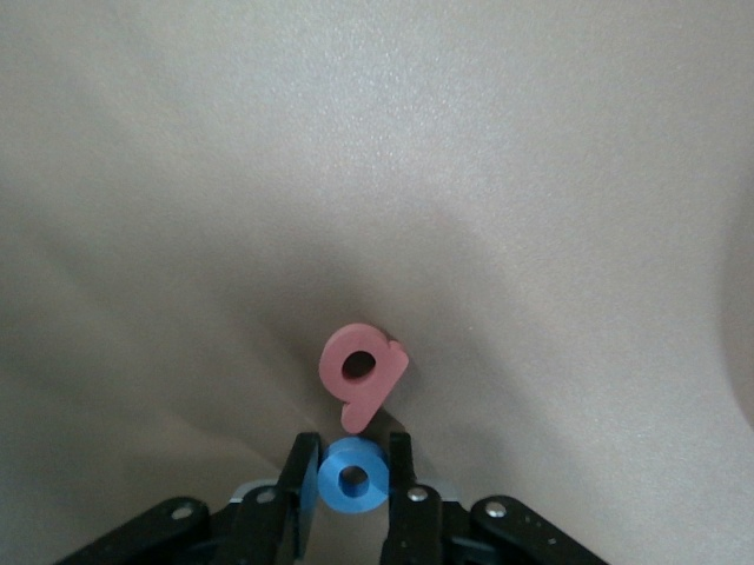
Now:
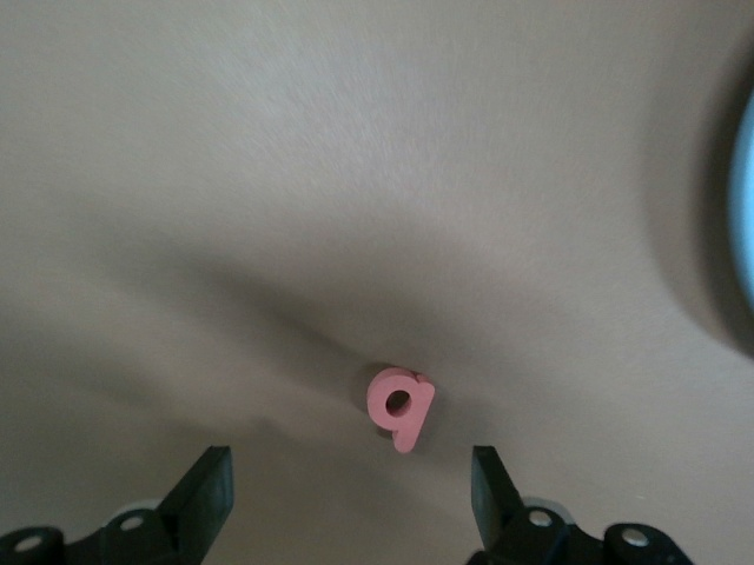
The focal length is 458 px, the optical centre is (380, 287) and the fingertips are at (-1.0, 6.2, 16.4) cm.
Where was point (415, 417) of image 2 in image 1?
[375, 390]
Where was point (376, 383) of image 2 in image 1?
[338, 337]
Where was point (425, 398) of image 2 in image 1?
[394, 369]
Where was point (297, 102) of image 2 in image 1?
out of view
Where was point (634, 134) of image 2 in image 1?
out of view
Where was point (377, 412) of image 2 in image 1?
[329, 373]
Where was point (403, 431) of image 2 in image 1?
[356, 404]
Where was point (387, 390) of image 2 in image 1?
[348, 348]
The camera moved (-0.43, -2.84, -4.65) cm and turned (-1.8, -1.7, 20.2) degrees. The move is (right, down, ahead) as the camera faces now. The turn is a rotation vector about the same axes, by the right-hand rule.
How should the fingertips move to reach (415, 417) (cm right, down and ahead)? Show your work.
Match in image 1: (375, 390)
Lens distortion: small
With the camera's turn undone = (375, 390) rotated by (1.8, 1.7, -20.2) degrees = (421, 368)
Shift in y = 368 - 417 = -49 px
Pixels from centre = 368 - 287 = 81 px
Depth = (focal length * move down - pixels from centre * move ahead) / shift = (458 * (-2.84) - 81 * (-4.65)) / (-49) = (-1300.72 - (-376.65)) / (-49) = -924.07 / (-49) = 18.9 cm
Right of the camera = (x - centre x) * depth / focal length = (415 - 380) * 18.9 / 458 = 1.4 cm
Down from the camera = (y - centre y) * depth / focal length = (417 - 287) * 18.9 / 458 = 5.4 cm
Offset = (right, down, depth) - fingertips = (1.4, 5.4, 18.9) - (-1.0, 6.2, 16.4) = (2.4, -0.8, 2.5) cm
Between the fingers? no
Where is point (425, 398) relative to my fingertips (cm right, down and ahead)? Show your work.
Match in image 1: (394, 369)
Lens distortion: small
With the camera's turn undone = (394, 369) rotated by (1.8, 1.7, -20.2) degrees = (432, 342)
Shift in y = 342 - 398 = -56 px
Pixels from centre = 342 - 287 = 55 px
Depth = (focal length * move down - pixels from centre * move ahead) / shift = (458 * (-2.84) - 55 * (-4.65)) / (-56) = (-1300.72 - (-255.75)) / (-56) = -1044.97 / (-56) = 18.7 cm
Right of the camera = (x - centre x) * depth / focal length = (425 - 380) * 18.7 / 458 = 1.8 cm
Down from the camera = (y - centre y) * depth / focal length = (398 - 287) * 18.7 / 458 = 4.5 cm
Offset = (right, down, depth) - fingertips = (1.8, 4.5, 18.7) - (-1.0, 6.2, 16.4) = (2.8, -1.7, 2.3) cm
Between the fingers? no
